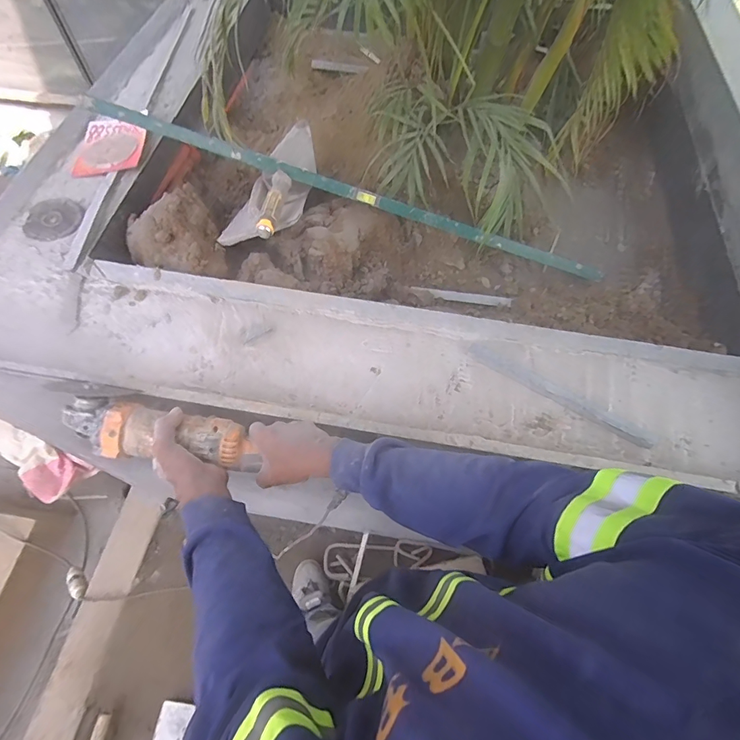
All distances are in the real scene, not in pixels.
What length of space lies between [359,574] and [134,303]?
3.396ft

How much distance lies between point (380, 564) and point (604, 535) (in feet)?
3.748

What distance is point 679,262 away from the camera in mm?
861

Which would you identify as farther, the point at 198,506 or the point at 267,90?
the point at 267,90

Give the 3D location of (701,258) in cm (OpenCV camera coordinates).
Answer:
(65.6, -22.0, 83.2)

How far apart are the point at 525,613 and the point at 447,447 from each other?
0.320m

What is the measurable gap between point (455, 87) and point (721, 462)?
780 mm

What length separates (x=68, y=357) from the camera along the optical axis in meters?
0.651

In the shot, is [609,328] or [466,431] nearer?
[466,431]

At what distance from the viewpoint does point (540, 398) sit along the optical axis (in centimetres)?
65.1

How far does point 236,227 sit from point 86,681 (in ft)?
4.449

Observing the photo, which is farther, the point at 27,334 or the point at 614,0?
the point at 614,0

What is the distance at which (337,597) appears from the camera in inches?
51.58

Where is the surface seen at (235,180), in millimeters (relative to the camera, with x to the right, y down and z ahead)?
(-326, -460, 1019)

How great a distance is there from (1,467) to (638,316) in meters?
2.136

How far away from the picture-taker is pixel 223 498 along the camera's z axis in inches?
20.17

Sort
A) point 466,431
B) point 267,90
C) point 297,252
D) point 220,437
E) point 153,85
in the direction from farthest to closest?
point 267,90 → point 153,85 → point 297,252 → point 466,431 → point 220,437

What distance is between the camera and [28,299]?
0.696 meters

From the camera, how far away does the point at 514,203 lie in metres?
0.826

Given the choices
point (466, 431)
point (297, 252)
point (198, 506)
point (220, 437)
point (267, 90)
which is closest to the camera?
point (198, 506)

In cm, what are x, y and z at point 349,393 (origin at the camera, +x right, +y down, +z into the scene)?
(-3.2, 3.6, 64.8)

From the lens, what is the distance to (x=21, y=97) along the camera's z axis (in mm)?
1927

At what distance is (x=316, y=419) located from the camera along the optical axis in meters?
0.592
